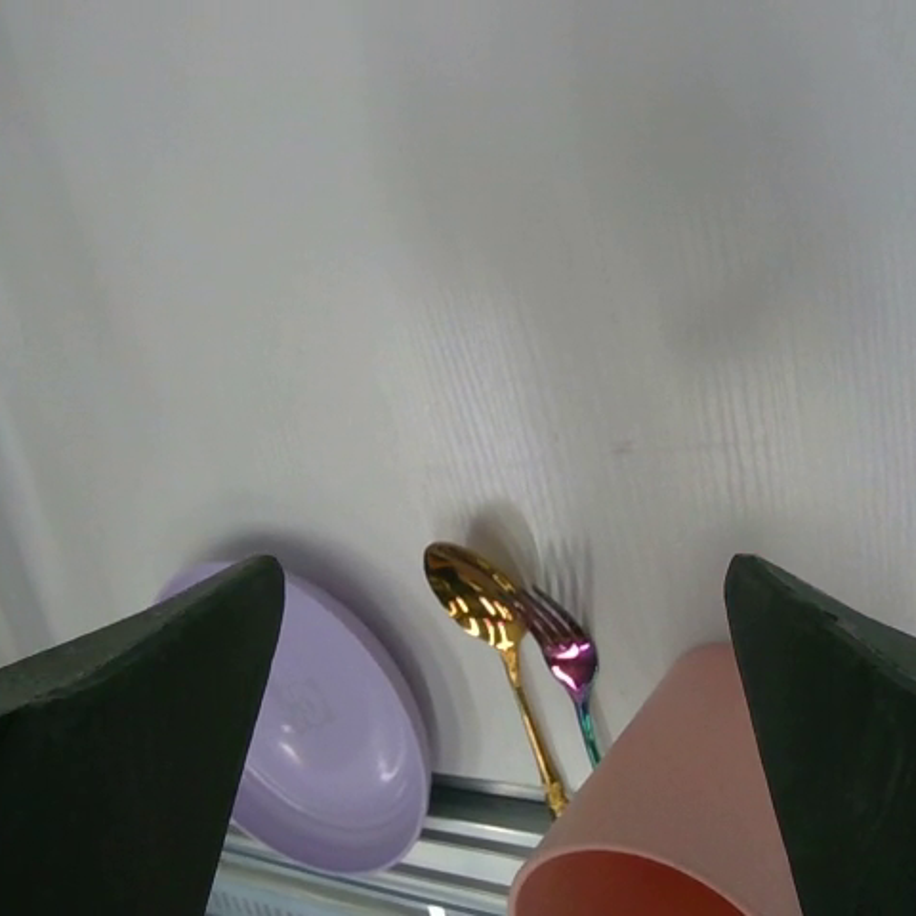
If a visual-servo error is the spoon near (476,592)'s pixel position minus the cup near (670,831)'s, does the x part of that error point left or right? left
Looking at a transparency of this image from the side where it reads correctly, is the cup near (670,831) to the left or right? right
